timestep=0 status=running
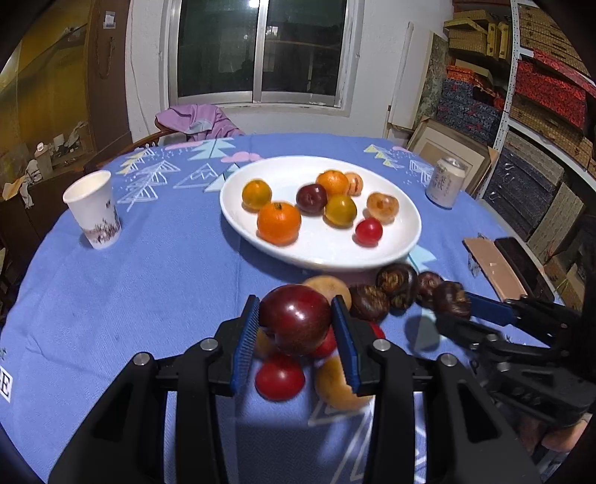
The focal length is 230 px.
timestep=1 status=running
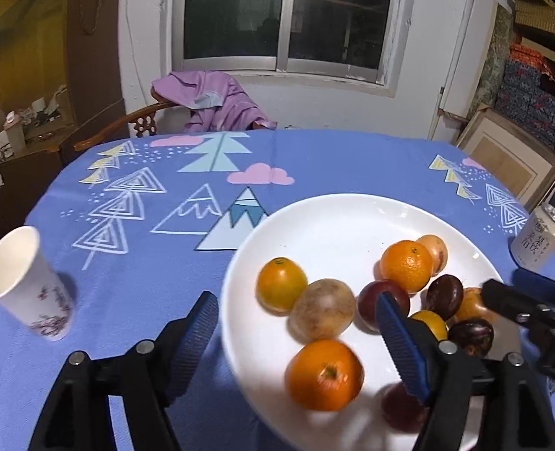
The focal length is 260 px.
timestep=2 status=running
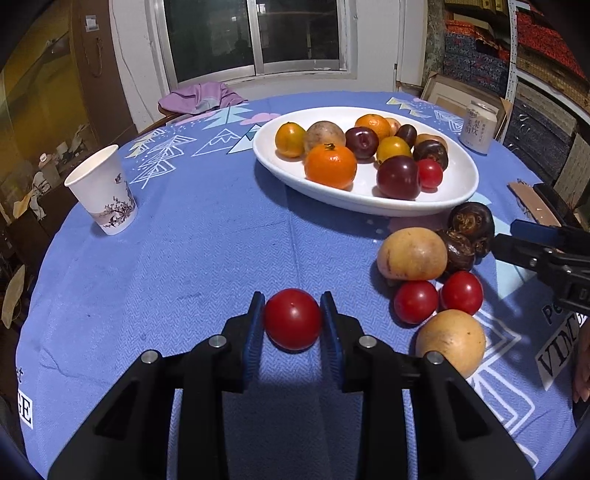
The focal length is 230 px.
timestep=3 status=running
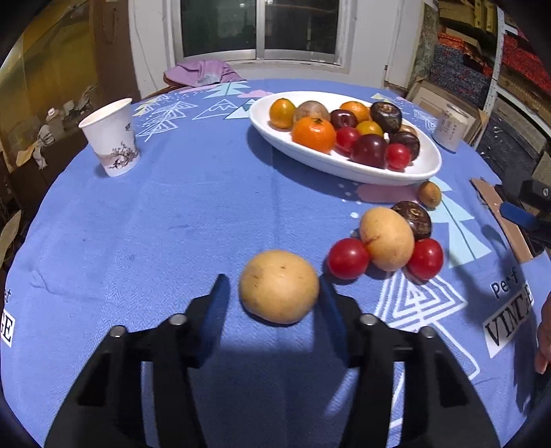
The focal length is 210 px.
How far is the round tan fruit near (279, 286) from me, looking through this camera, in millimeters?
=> 99
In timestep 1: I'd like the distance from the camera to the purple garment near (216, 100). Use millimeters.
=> 835
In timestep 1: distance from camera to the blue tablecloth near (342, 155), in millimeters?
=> 397
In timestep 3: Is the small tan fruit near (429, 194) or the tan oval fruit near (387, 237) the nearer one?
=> tan oval fruit
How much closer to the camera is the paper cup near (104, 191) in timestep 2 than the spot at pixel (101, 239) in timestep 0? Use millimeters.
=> 49
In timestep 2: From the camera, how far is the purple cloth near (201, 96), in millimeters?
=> 814
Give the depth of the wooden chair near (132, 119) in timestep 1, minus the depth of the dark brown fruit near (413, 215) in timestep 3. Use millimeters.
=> 664
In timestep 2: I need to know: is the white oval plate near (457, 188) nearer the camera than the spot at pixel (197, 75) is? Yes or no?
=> Yes.
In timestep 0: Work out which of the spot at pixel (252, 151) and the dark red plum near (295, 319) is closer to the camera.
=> dark red plum near (295, 319)
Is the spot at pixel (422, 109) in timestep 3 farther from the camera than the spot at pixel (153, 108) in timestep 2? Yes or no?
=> No.
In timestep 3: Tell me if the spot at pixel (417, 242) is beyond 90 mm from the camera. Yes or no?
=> Yes.
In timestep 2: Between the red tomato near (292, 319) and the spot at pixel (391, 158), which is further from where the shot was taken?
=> spot at pixel (391, 158)
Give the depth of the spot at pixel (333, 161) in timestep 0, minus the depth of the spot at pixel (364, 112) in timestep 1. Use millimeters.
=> -819
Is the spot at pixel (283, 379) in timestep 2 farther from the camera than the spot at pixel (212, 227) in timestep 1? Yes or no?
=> No.
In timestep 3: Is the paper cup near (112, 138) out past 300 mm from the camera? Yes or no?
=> No.
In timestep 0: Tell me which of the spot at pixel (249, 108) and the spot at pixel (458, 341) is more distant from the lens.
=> spot at pixel (249, 108)
